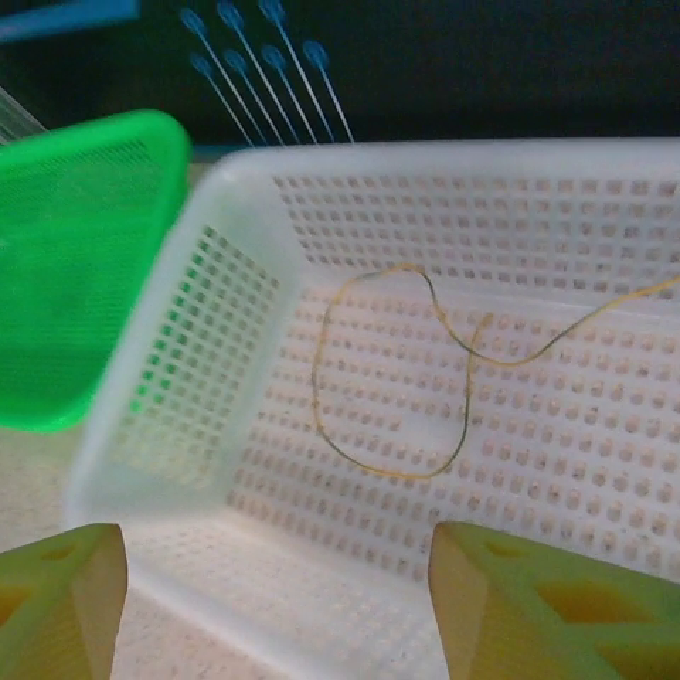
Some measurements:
[request] What is the depth gap between the gripper fingertips and the white basket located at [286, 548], along the approach direction only? I need it in m. Round it. Leave out the unit.
[reply] 0.19
[request] How far across, left or right, is the white basket from the jaws? I need it in m. Round it.
[reply] 0.01 right
